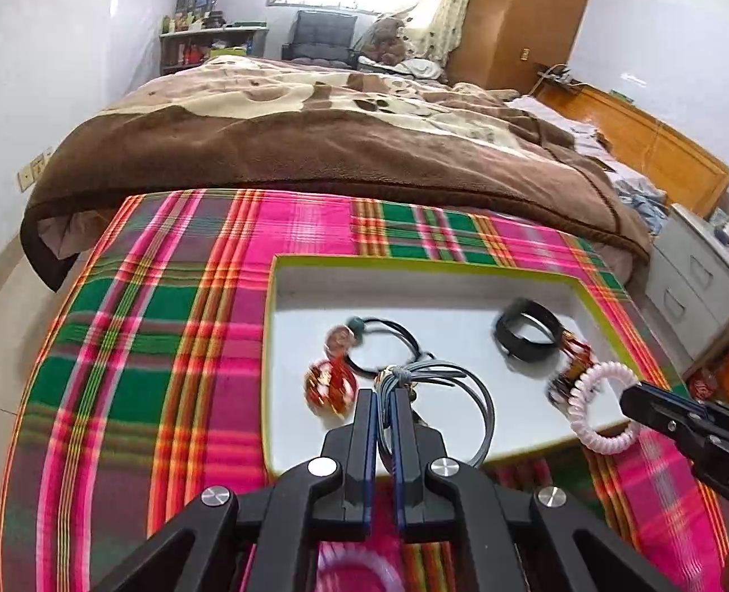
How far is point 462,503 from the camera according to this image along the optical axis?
0.207 feet

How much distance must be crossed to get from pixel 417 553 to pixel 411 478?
0.108m

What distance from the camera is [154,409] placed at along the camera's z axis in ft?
0.553

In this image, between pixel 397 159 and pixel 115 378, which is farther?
pixel 397 159

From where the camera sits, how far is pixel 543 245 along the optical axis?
39.3 centimetres

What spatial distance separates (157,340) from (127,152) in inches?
21.62

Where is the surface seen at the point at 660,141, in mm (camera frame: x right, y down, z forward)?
(1330, -734, 1022)

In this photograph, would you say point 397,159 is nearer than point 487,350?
No

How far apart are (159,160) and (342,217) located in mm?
449

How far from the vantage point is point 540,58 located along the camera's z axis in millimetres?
1656

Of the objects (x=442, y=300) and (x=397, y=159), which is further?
(x=397, y=159)

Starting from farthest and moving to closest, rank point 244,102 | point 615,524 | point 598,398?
point 244,102 → point 598,398 → point 615,524

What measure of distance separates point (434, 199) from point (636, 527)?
644mm

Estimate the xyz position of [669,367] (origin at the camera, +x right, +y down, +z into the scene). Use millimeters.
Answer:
(347, 78, 273)

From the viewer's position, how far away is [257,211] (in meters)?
0.330

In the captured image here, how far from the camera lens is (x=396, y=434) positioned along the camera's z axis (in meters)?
0.093

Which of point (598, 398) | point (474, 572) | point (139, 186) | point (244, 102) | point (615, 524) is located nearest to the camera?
point (474, 572)

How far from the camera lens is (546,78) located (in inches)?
66.11

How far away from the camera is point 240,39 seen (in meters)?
1.847

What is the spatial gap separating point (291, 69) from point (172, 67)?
1329 millimetres

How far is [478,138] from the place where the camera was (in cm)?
98.6

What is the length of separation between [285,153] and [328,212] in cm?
35.5

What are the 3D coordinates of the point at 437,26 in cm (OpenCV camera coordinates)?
(52.7, -213.8, 207.0)
